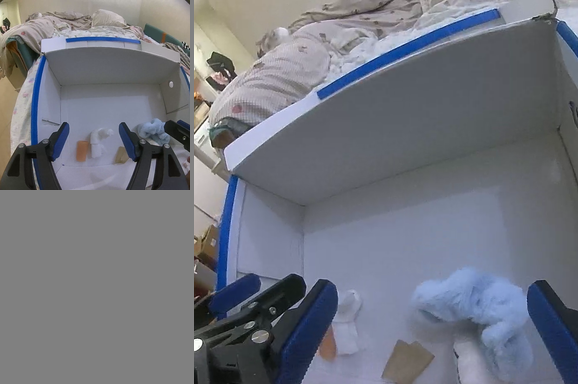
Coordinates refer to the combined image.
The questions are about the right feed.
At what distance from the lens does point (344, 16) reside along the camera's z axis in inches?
47.21

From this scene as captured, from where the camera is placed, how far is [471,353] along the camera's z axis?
138 mm

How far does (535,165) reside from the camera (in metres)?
0.197

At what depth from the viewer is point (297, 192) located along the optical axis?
312 millimetres

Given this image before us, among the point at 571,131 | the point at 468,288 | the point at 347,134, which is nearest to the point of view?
the point at 468,288

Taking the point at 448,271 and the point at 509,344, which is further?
the point at 448,271

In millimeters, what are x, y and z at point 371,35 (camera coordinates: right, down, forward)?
(-90, -684, 978)

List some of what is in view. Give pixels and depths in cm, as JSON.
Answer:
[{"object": "white rolled sock", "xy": [348, 325], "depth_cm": 23.3}, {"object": "fluffy light-blue plush", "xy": [478, 312], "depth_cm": 13.4}]

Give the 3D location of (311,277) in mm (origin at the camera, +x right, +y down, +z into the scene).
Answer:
(-96, 103, 300)

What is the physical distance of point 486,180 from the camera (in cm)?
22.0

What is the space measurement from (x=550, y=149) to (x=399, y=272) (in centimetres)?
18.1

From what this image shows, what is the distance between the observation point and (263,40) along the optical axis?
0.930 meters

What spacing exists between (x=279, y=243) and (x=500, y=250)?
0.252m

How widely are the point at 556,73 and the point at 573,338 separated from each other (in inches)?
6.66

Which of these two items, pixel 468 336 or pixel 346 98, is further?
pixel 346 98

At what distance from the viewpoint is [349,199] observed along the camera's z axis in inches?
12.05

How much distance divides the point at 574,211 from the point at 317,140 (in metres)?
0.228

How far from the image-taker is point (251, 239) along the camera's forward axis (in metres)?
0.263
